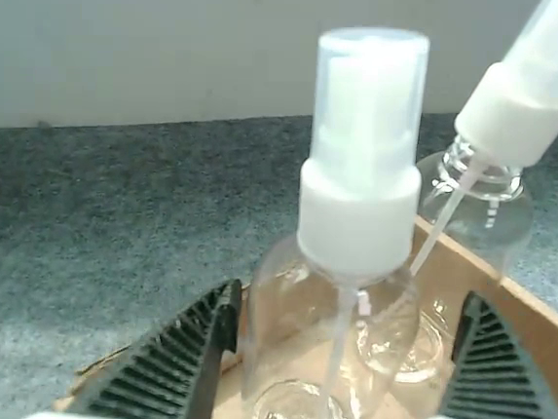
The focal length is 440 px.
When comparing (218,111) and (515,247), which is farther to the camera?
(218,111)

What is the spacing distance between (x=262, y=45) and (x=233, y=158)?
0.258 feet

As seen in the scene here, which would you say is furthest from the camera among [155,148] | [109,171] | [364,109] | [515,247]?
[155,148]

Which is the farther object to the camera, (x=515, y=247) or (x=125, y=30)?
(x=125, y=30)

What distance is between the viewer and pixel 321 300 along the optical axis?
0.099 meters

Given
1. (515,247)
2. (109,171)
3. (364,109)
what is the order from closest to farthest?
(364,109) → (515,247) → (109,171)

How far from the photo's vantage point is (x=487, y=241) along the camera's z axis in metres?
0.130

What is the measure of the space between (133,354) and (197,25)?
0.236 meters

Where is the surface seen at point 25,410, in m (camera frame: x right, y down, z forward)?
(-0.093, 0.074, 0.162)

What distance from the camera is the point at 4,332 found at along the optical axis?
184mm

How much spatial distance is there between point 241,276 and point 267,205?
54 millimetres

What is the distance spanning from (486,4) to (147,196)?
262 millimetres

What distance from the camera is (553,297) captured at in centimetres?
22.0

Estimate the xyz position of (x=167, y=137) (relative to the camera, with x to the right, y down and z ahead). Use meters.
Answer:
(-0.076, -0.049, 0.299)

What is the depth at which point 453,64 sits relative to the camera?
0.331 meters

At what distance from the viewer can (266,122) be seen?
32.3 centimetres

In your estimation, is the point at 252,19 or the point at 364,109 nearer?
the point at 364,109

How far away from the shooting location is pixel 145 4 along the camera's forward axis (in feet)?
0.862

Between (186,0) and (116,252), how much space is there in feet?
0.513

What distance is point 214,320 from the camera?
0.107m

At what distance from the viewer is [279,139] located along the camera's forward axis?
306 mm

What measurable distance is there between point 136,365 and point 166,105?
247 millimetres

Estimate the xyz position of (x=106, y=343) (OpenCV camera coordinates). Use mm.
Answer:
(-72, 56, 184)
